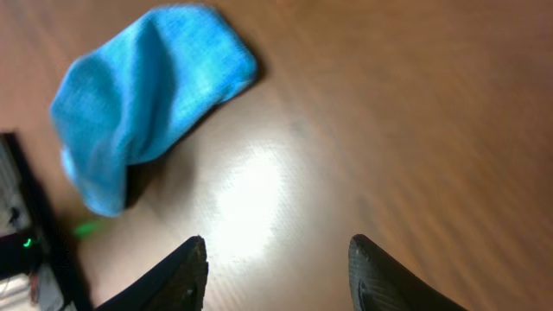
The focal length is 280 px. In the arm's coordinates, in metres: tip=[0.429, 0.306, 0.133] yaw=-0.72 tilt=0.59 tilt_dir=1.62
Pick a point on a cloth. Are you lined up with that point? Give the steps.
Cloth: pixel (174, 66)
Where the gripper would land: (349, 195)
Error right in the picture ≈ -0.171 m
Error up in the picture ≈ 0.120 m
Picture right, in the arm's axes = (cos(yaw), sin(yaw)) = (cos(-0.72), sin(-0.72)) = (0.752, -0.659)
Picture up, in the arm's axes = (-sin(yaw), cos(yaw)) = (0.659, 0.752)
Move = error right · picture right + error up · picture up = -0.171 · (0.752, -0.659) + 0.120 · (0.659, 0.752) = (-0.050, 0.203) m
Goal = tip + move = (0.429, 0.306) + (-0.050, 0.203) = (0.379, 0.509) m
Length of the move = √((-0.050)² + 0.203²) = 0.209 m
Lined up (within 0.02 m)? 0.209 ≥ 0.02, so no
